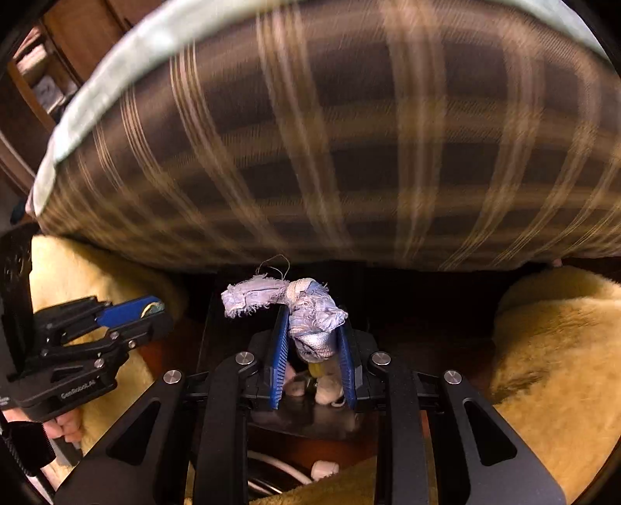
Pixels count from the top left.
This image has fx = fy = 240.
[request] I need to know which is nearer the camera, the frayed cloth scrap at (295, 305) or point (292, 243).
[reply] The frayed cloth scrap at (295, 305).
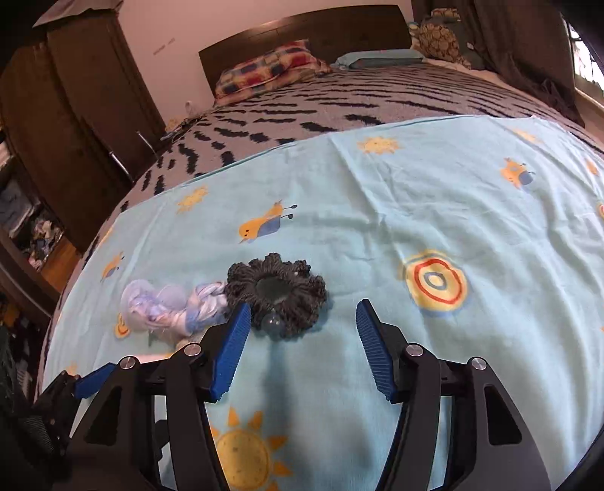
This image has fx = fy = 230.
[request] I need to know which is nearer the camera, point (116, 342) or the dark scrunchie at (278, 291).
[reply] The dark scrunchie at (278, 291).
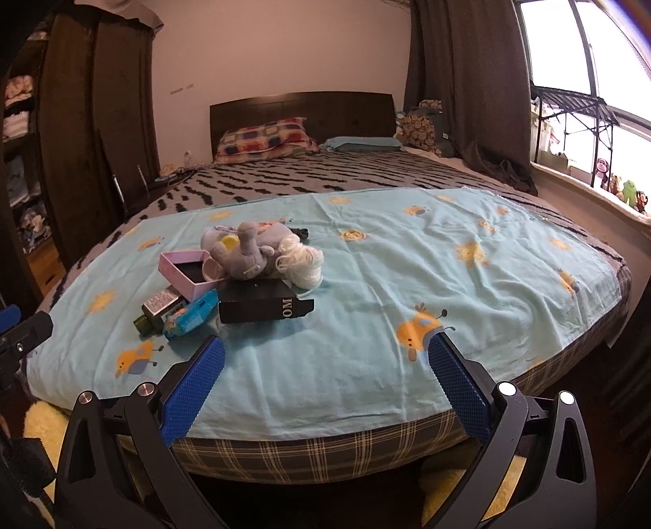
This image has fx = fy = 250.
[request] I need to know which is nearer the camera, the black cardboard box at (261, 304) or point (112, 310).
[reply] The black cardboard box at (261, 304).
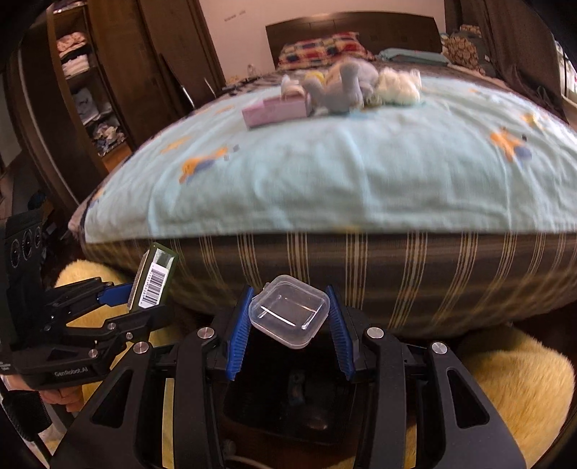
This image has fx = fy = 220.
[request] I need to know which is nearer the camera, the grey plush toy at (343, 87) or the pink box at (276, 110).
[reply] The grey plush toy.
